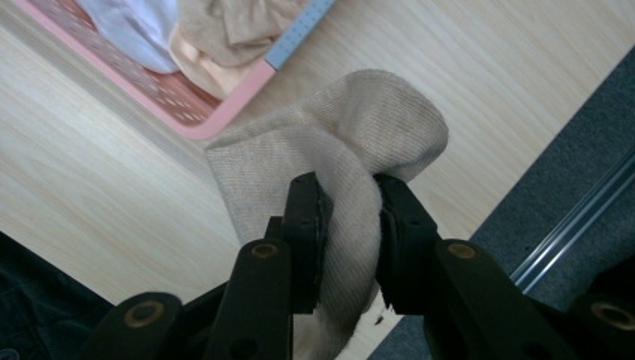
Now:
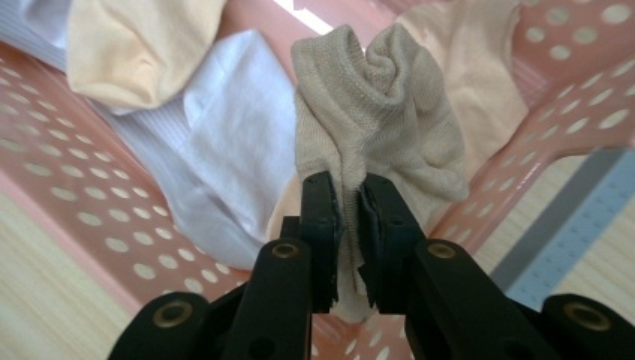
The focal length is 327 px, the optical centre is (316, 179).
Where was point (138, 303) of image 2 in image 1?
[74, 39]
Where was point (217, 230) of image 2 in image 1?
[133, 43]
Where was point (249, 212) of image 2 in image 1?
[154, 22]
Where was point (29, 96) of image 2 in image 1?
out of view
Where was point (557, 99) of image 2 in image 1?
out of view
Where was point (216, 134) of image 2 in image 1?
out of view
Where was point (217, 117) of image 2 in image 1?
out of view
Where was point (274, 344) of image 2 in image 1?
on the gripper
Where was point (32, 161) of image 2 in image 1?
out of view
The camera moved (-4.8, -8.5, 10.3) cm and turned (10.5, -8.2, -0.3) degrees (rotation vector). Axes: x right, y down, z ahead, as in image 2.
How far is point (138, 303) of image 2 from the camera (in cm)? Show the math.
Same point in image 1: (74, 39)
Lens distortion: small
With the camera's turn undone = (74, 39) rotated by (-10.5, 8.2, 0.3) degrees = (151, 113)
Disparity in y = 113 - 303 = -190 px
Pixels from centre = 113 - 179 = -66 px
Depth = (focal length * move down - pixels from centre * move ahead) / disparity = (327 * (-8.5) - (-66) * 10.3) / (-190) = (-2779.5 - (-679.8)) / (-190) = -2099.7 / (-190) = 11.1 cm
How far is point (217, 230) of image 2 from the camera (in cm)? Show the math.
Same point in image 1: (133, 43)
Lens distortion: small
With the camera's turn undone = (133, 43) rotated by (-10.5, 8.2, 0.3) degrees = (199, 114)
Disparity in y = 114 - 230 = -116 px
Pixels from centre = 114 - 179 = -65 px
Depth = (focal length * move down - pixels from centre * move ahead) / disparity = (327 * (-8.5) - (-65) * 10.3) / (-116) = (-2779.5 - (-669.5)) / (-116) = -2110 / (-116) = 18.2 cm
